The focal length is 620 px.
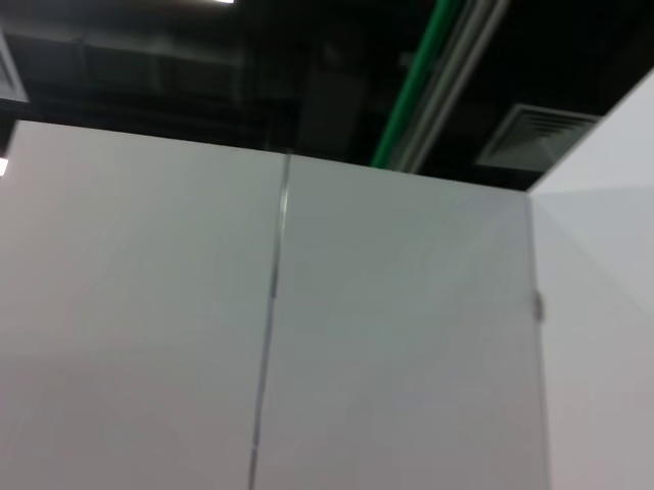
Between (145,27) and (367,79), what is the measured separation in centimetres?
112.1

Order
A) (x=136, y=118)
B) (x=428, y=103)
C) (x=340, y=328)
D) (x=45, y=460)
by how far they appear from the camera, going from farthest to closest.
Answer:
(x=136, y=118) > (x=428, y=103) > (x=340, y=328) > (x=45, y=460)

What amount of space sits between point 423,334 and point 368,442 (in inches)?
6.90

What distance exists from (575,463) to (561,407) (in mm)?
78

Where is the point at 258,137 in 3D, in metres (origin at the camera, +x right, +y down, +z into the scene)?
(-0.456, -0.657, 3.711)

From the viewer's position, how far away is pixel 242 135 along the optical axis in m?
3.698

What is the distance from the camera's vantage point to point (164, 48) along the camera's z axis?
3106mm

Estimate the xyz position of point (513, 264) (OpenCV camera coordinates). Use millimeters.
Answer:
(282, 29, 976)

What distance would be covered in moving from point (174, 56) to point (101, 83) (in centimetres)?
46.3

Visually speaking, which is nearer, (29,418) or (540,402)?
(29,418)

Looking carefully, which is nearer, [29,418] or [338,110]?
[29,418]

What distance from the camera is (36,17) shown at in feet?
9.608

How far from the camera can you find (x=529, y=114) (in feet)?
10.848

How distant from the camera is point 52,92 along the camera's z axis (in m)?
3.366

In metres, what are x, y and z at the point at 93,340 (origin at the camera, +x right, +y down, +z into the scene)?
(-0.300, 0.117, 0.777)

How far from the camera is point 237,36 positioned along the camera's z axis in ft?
10.003

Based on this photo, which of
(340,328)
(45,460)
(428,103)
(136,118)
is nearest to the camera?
(45,460)

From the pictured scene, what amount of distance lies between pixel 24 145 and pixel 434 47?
2238mm

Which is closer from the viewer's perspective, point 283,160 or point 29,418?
point 29,418

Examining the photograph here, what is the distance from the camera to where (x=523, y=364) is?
2.971ft

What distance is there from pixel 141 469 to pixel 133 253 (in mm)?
281

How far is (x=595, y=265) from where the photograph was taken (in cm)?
84.9

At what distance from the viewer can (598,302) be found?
32.56 inches
